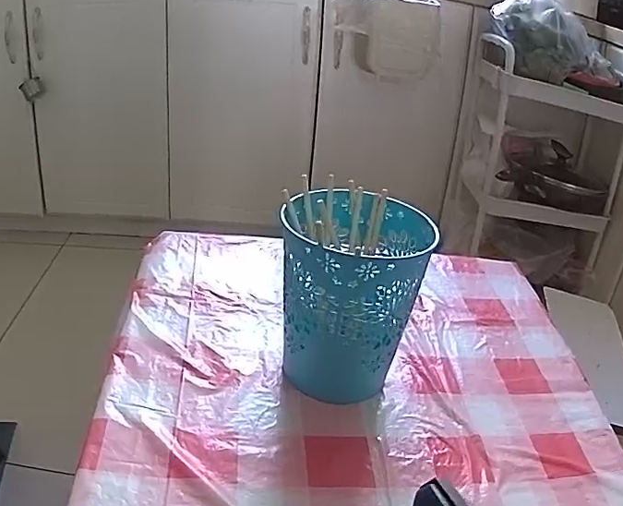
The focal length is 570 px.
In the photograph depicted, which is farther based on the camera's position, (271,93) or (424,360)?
(271,93)

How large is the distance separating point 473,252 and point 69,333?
3.143ft

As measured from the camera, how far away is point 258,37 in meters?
1.30

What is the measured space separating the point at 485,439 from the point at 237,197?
1129mm

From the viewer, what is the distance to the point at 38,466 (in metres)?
0.86

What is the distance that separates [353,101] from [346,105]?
0.02 m

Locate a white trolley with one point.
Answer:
(541, 213)

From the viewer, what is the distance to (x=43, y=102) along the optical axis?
1340mm

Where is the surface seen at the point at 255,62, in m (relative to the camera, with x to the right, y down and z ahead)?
(-0.120, -0.466, 1.333)

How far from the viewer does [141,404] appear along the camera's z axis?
0.46 meters

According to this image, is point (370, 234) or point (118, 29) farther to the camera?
point (118, 29)

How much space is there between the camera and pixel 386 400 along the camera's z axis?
0.52m

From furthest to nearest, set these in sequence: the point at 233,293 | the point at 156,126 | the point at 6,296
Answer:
the point at 156,126 > the point at 6,296 > the point at 233,293

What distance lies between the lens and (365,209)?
532 millimetres

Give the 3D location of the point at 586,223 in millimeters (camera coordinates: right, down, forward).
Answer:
(673, -86, 1267)

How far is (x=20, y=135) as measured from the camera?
1.38m

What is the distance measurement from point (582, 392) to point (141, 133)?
3.975 feet

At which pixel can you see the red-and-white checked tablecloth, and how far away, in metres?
(276,490), 0.406 metres

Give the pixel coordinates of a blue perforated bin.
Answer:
(355, 300)

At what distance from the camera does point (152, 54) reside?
1.31m
